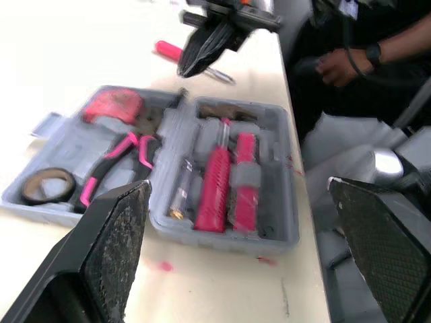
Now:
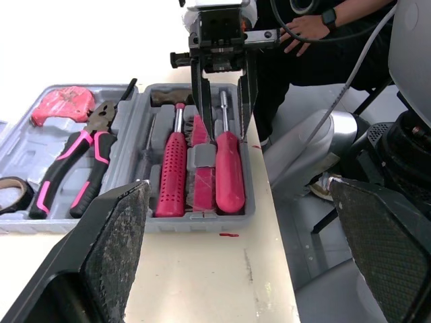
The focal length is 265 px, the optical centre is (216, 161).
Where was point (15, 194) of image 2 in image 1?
[60, 185]
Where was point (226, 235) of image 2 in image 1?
[264, 260]
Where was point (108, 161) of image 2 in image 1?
[151, 166]
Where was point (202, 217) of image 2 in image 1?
[242, 237]
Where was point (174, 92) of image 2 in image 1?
[220, 107]
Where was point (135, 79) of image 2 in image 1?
[183, 89]
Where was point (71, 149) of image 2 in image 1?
[117, 149]
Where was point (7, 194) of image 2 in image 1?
[52, 184]
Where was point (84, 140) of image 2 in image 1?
[130, 142]
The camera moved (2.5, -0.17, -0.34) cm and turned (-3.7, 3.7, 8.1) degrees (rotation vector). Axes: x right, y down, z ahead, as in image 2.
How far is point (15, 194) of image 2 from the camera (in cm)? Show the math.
In image 1: (60, 185)
Lens distortion: small
With the camera's turn undone = (60, 185) rotated by (3.7, -3.7, -8.1) degrees = (41, 192)
Shift in x = 41 - 15 = 26 px
Pixels from centre = 41 - 216 = -175 px
Depth = (focal length * move right - pixels from centre * move ahead) / shift = (265 * 2.5 - (-175) * (-0.34)) / 26 = (662.5 - 59.5) / 26 = 603 / 26 = 23.2 cm
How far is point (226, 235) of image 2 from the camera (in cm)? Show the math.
In image 1: (264, 260)
Lens distortion: small
With the camera's turn undone = (264, 260) rotated by (3.7, -3.7, -8.1) degrees = (258, 234)
Shift in x = 258 - 226 = 32 px
Pixels from centre = 258 - 216 = 42 px
Depth = (focal length * move right - pixels from centre * move ahead) / shift = (265 * 2.5 - 42 * (-0.34)) / 32 = (662.5 - (-14.28)) / 32 = 676.78 / 32 = 21.1 cm
